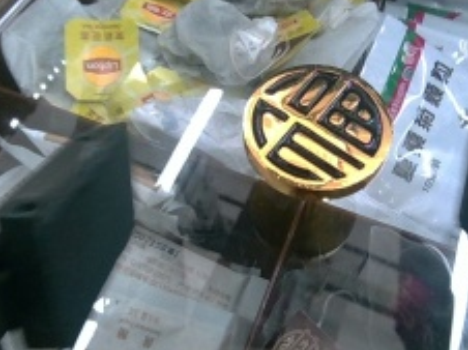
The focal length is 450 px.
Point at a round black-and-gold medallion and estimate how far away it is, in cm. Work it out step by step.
Location: (315, 112)
Edges: (245, 131), (390, 131)
Size in pixels = 390 - 245 = 145 px
True size ~ 3.1 cm
Depth = focal length * true size / size in pixels = 450 * 3.1 / 145 = 9.6 cm
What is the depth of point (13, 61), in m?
0.156
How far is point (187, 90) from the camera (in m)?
0.159
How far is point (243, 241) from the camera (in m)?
0.141
